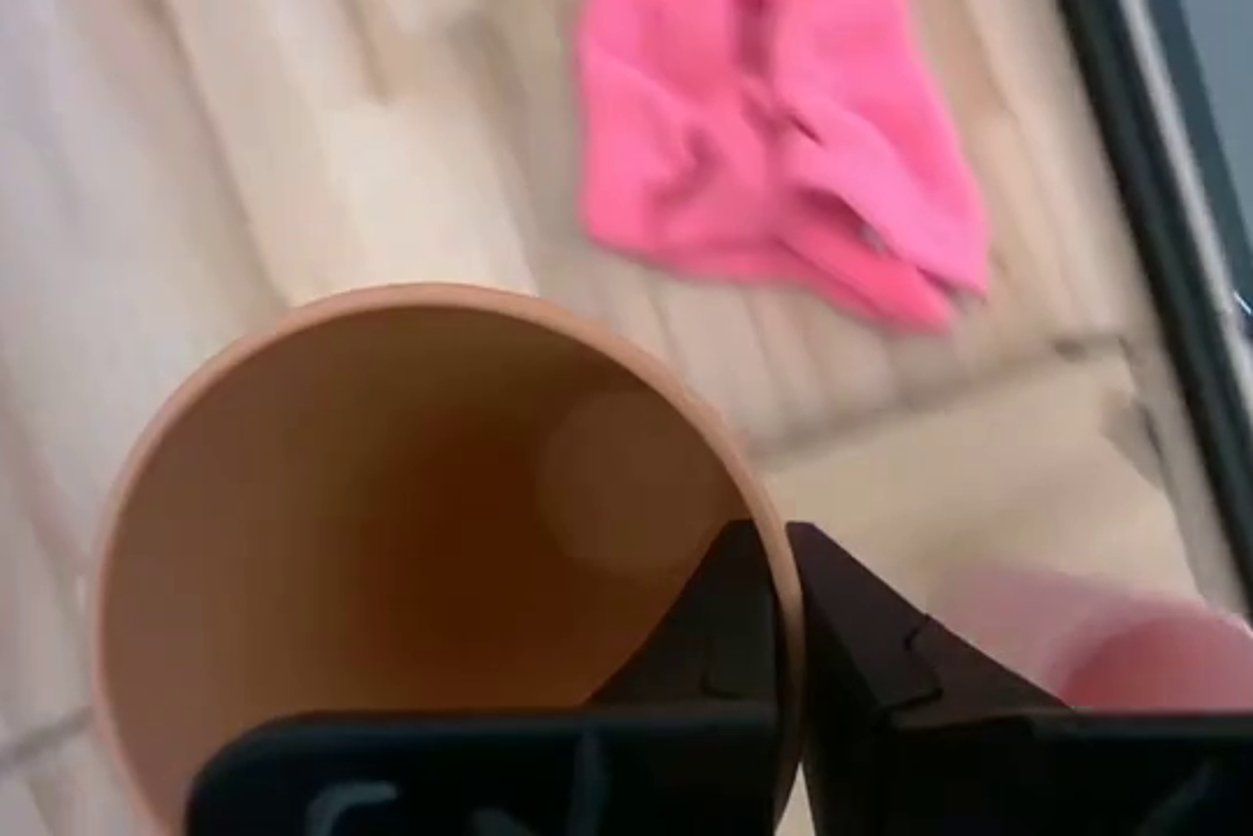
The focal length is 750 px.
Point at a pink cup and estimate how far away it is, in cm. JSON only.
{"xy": [1096, 635], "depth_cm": 21.5}
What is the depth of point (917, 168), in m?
0.336
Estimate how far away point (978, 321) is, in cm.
35.8
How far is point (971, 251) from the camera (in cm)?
34.0
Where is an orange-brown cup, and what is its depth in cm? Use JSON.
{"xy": [430, 491], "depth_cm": 14.3}
